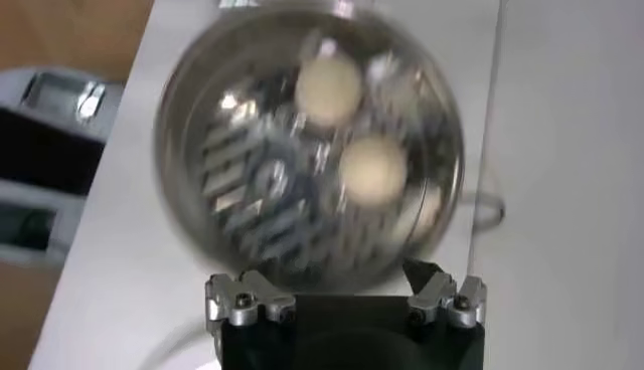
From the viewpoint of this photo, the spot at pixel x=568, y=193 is 57.7 cm away.
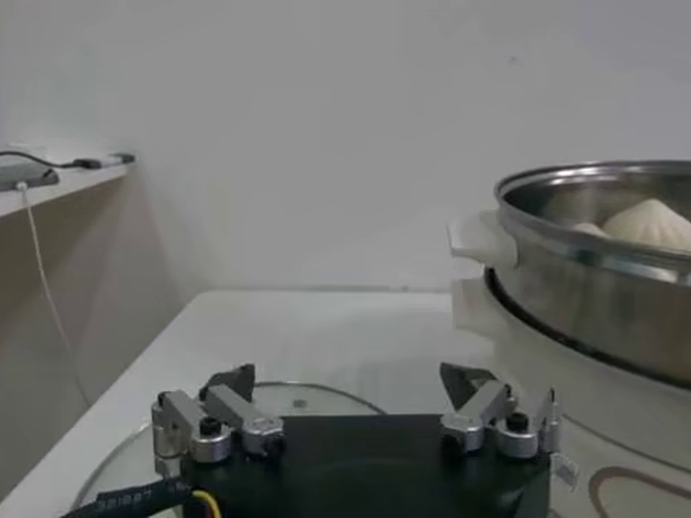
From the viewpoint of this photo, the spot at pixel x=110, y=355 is 82.8 cm away.
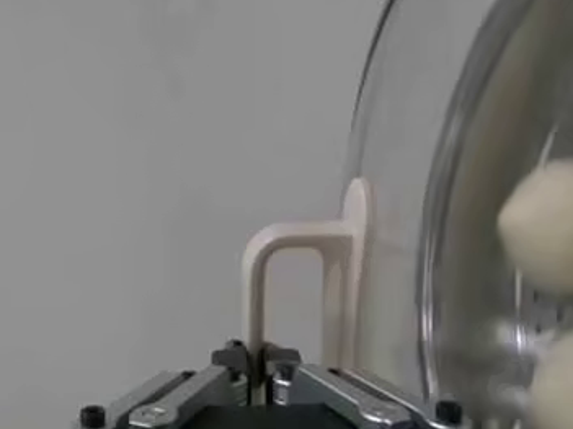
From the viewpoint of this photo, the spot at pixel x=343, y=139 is 55.3 cm away.
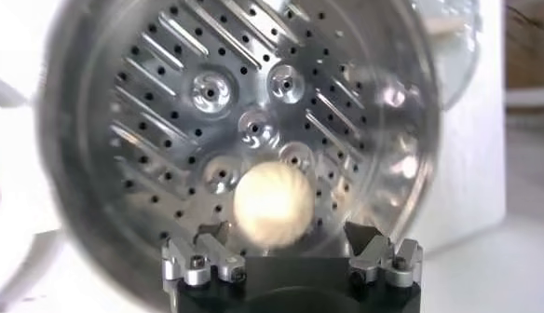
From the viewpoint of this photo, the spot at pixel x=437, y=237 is 59.3 cm away.
